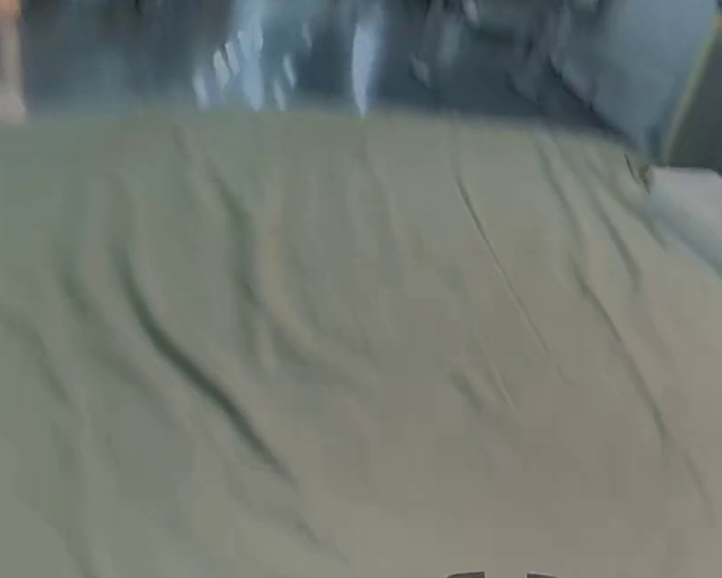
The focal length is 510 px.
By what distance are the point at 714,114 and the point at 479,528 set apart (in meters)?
1.046

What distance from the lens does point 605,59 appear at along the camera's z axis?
3192mm

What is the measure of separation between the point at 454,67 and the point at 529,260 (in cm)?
352.0

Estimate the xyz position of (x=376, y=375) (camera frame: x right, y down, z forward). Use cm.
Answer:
(1.1, 7.0, 41.4)

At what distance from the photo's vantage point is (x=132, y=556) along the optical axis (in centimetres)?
27.6

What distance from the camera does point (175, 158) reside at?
718 millimetres

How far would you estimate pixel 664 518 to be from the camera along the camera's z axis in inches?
12.10

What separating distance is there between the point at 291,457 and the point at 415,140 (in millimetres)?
646

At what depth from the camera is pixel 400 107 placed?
2.706 m

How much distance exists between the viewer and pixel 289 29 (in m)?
4.286

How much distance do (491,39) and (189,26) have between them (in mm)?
3091

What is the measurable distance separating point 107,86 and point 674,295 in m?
3.270

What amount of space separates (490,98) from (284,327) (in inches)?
121.39

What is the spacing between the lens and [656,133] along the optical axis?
8.184 feet

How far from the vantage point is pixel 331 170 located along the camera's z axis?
2.362ft

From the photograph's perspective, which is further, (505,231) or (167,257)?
(505,231)

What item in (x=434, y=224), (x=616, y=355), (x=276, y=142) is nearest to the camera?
(x=616, y=355)

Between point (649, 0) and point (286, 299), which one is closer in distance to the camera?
point (286, 299)

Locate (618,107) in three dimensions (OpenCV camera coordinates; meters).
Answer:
(1.611, -1.265, 2.972)

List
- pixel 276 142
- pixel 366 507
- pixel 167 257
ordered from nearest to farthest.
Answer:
pixel 366 507
pixel 167 257
pixel 276 142

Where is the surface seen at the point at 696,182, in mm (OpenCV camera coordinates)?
(574, -210, 756)

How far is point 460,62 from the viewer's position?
12.744ft

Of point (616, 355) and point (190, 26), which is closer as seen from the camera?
point (616, 355)
